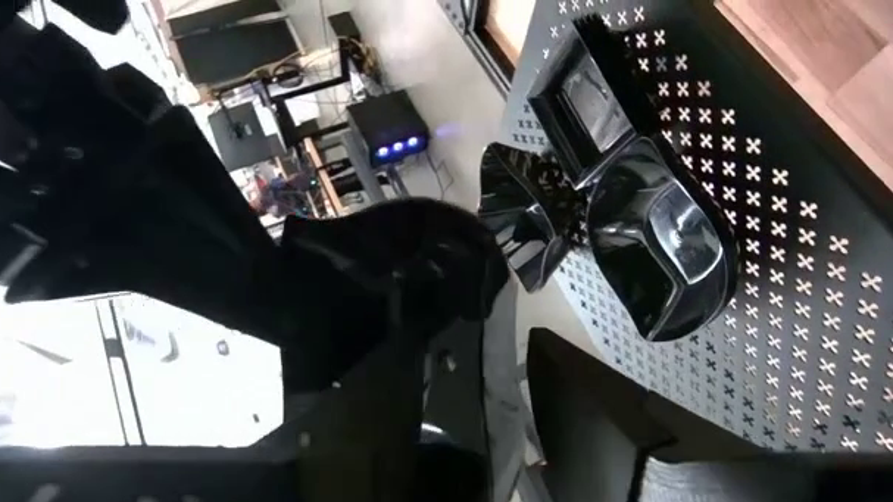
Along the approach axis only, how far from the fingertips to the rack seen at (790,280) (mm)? Roughly 85 millimetres ahead of the tips.
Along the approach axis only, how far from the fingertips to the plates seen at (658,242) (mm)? Roughly 131 millimetres ahead of the tips.
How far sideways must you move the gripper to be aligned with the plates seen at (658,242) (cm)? I'd say 9.8 centimetres right.
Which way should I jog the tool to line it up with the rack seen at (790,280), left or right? Confirmed: right.
